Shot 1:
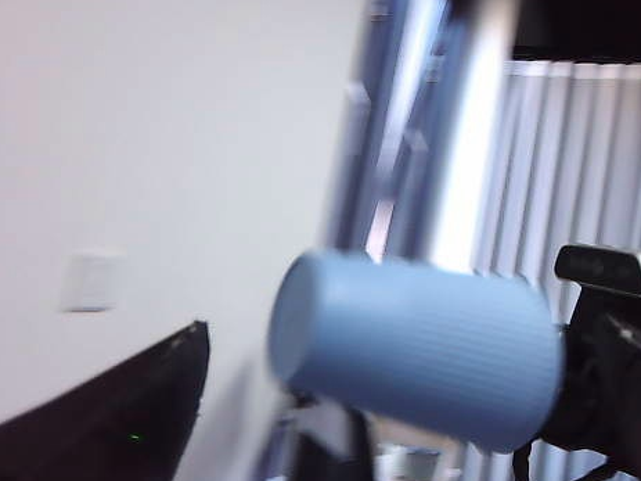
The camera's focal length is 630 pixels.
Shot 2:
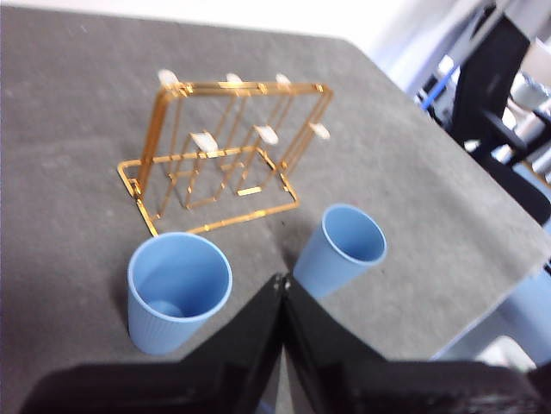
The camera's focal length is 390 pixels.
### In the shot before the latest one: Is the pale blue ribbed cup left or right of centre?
right

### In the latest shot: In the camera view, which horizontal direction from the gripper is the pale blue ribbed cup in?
left

